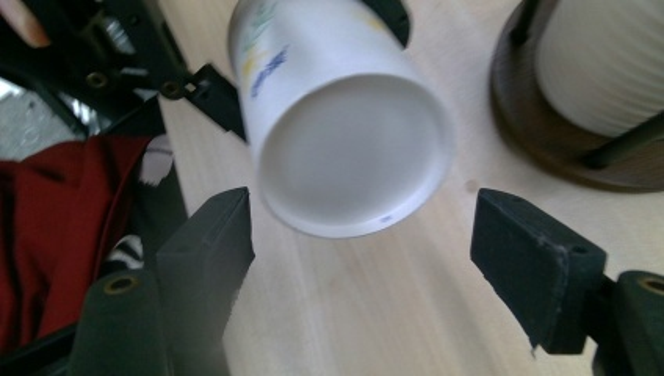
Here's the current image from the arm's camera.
**Question:** Estimate the distance that separates point [462, 174] and point [254, 359]. I need it in centimeters.
**Answer:** 14.1

**Question:** What depth would a depth sensor at the camera report for point [254, 359]? I need it in centimeters.
**Answer:** 17.6

**Question:** Is point [185, 298] in excess of 4 cm from the lens? True or false?
**Answer:** True.

**Question:** How far apart are point [312, 303] and point [185, 298] in real space, point to point? I need it in centimeters.
**Answer:** 11.7

**Question:** Which is farther away in this picture, point [552, 133] or point [417, 179]?
**Answer:** point [552, 133]

**Question:** What's the camera depth reading for point [462, 174]? I need it in centimeters.
**Answer:** 16.3

**Question:** what is distance of point [642, 263] to the camera
I need it in centimeters.
**Answer:** 13.7

